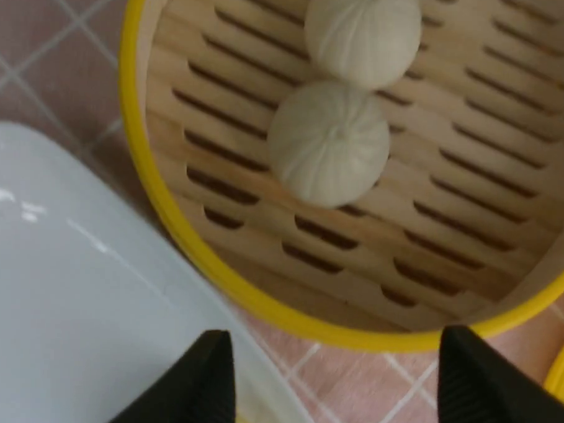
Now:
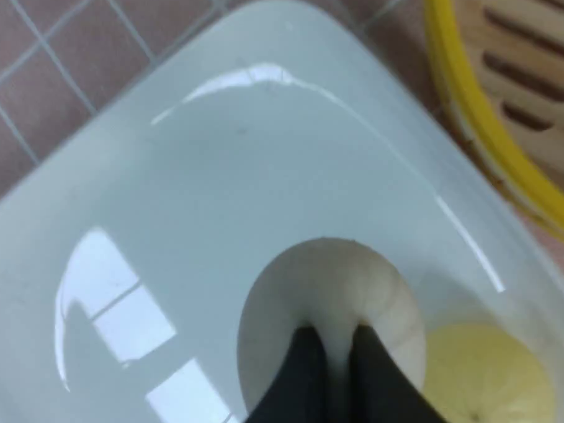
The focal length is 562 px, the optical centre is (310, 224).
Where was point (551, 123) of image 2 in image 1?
[242, 221]
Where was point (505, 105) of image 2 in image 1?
[206, 210]
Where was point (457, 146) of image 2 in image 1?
[172, 248]
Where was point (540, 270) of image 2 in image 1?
[247, 344]
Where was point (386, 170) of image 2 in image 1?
[114, 274]
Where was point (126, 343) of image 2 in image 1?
out of view
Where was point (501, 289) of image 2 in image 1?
hidden
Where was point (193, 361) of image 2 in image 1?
out of view
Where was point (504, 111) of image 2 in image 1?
[206, 215]
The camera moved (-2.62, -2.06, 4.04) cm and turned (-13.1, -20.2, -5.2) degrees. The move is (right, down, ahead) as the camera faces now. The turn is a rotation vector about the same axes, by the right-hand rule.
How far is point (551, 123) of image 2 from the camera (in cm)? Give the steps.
Match in image 1: (242, 221)
Lens distortion: small
With the camera's turn undone = (242, 221) rotated by (13.1, 20.2, 5.2) degrees = (451, 90)
Disparity in x = 451 − 551 = -100 px
Pixels from centre = 451 − 310 = 141 px
Depth = (focal length × move right − pixels from centre × move ahead) ÷ disparity = (562 × (-2.62) − 141 × 4.04) ÷ (-100) = (-1472.44 − 569.64) ÷ (-100) = -2042.08 ÷ (-100) = 20.4 cm
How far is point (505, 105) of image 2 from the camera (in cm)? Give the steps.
Match in image 1: (206, 210)
Lens distortion: small
With the camera's turn undone = (206, 210) rotated by (13.1, 20.2, 5.2) degrees = (415, 77)
Disparity in x = 415 − 505 = -90 px
Pixels from centre = 415 − 310 = 105 px
Depth = (focal length × move right − pixels from centre × move ahead) ÷ disparity = (562 × (-2.62) − 105 × 4.04) ÷ (-90) = (-1472.44 − 424.2) ÷ (-90) = -1896.64 ÷ (-90) = 21.1 cm
